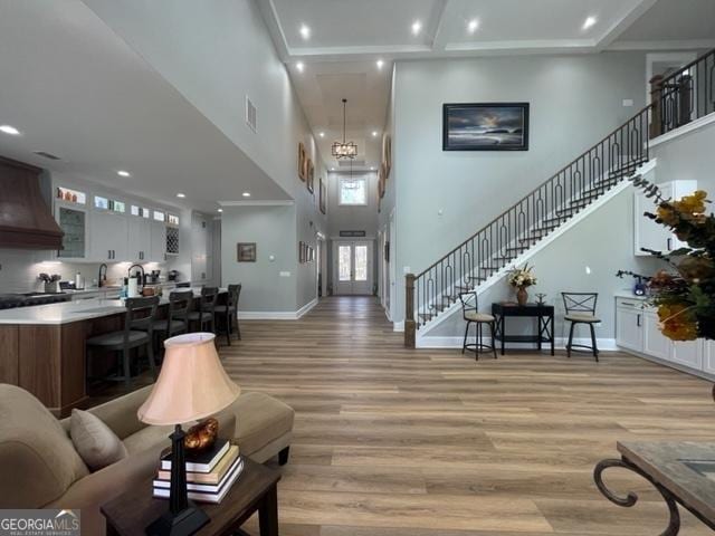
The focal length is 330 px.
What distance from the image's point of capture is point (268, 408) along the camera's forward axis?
2.25m

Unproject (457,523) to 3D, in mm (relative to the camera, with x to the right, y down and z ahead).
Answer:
(548, 1399, 1808)

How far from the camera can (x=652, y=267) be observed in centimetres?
540

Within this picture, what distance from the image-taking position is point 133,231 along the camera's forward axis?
7742 mm

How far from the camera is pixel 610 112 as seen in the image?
662 cm

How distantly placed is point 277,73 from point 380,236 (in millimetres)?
5701

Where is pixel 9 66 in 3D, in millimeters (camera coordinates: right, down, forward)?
(-2613, -1514, 2477)

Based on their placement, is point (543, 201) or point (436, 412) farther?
point (543, 201)

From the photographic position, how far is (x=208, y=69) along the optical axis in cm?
364

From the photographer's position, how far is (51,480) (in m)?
1.07

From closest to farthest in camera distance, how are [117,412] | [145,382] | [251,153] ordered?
[117,412] → [145,382] → [251,153]

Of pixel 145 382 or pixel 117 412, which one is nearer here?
pixel 117 412

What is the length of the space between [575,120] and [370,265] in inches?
351

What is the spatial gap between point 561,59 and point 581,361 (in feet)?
19.4

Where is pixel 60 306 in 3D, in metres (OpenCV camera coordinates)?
(-3.55, 0.46, 3.95)

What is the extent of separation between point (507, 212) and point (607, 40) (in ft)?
12.4

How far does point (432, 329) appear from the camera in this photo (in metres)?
5.63

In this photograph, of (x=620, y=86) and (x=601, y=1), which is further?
(x=620, y=86)

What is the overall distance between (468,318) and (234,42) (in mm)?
5121

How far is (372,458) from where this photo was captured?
7.89 ft

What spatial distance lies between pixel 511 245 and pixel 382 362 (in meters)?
3.84

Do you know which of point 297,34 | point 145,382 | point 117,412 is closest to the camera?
point 117,412

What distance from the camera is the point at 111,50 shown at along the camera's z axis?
94.0 inches
